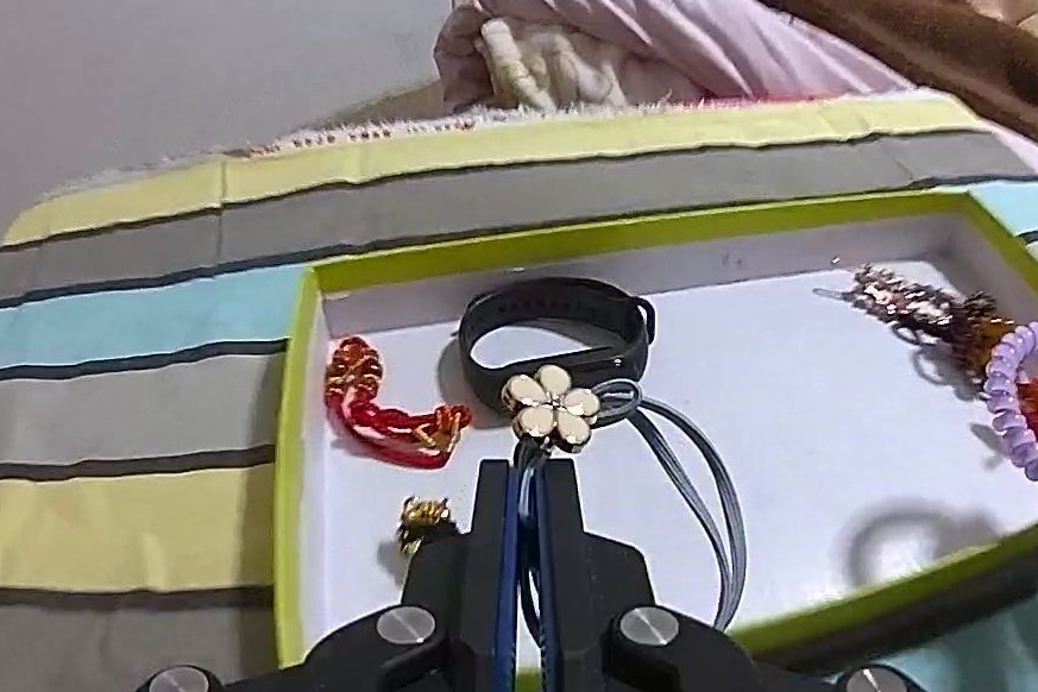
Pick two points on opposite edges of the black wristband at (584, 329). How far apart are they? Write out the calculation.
True span: about 6.9 cm
Endpoints: (462, 359), (655, 312)
Span in the image = sqrt((655 - 462)^2 + (359 - 312)^2) = 199 px
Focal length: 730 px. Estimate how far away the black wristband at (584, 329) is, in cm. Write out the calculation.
Distance from the camera = focal length * true span / span in the image = 730 * 6.9 / 199 = 25.3 cm
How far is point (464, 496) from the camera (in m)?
0.212
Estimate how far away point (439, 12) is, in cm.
136.2
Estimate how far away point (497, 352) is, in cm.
25.8
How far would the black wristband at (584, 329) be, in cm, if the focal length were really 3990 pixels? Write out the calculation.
Distance from the camera = focal length * true span / span in the image = 3990 * 6.9 / 199 = 138.3 cm
